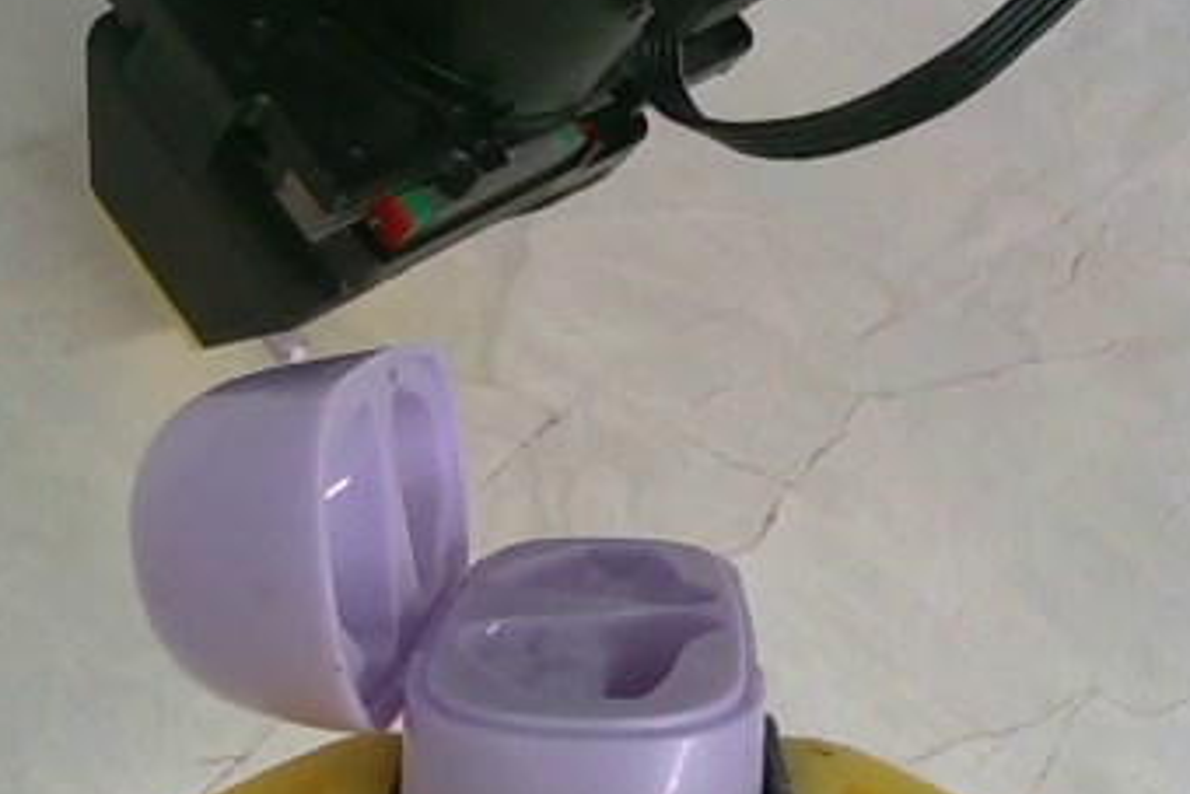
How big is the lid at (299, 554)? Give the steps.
True span ≈ 2.1 cm
Edges: (299, 365), (299, 722)
Span in pixels = 722 - 365 = 357 px
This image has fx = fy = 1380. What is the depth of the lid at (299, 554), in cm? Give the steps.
Distance = focal length × true span / span in pixels = 1380 × 2.1 / 357 = 8.1 cm
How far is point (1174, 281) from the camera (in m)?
0.400
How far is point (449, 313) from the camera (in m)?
0.300
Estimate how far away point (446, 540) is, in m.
0.099
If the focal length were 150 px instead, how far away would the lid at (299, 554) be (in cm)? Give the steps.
Distance = focal length × true span / span in pixels = 150 × 2.1 / 357 = 0.9 cm
